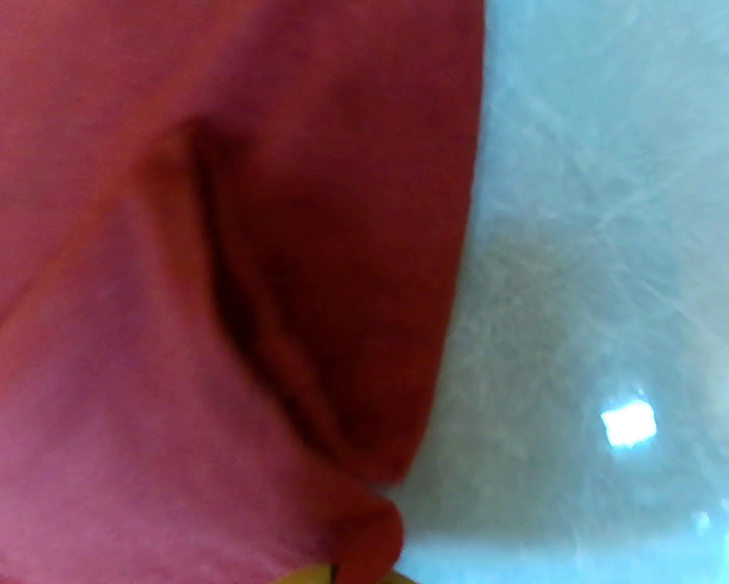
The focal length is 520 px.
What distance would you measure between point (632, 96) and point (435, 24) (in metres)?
0.037

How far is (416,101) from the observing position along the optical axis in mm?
85

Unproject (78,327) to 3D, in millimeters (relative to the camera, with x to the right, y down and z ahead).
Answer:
(-62, 7, 100)

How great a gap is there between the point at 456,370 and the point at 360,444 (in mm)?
23

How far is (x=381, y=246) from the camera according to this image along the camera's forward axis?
9.1 cm

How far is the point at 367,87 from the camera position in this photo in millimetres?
85

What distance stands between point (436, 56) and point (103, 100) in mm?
70

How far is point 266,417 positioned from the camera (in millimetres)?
94

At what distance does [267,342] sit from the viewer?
0.309 feet

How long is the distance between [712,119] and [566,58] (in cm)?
3.0

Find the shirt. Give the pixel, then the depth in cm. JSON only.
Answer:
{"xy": [140, 195], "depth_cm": 9.1}

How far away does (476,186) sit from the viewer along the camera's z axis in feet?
0.282

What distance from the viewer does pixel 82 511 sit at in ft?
0.372

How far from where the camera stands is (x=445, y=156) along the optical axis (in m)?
0.086

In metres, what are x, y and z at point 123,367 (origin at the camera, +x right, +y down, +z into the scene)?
(-0.050, 0.016, 0.100)
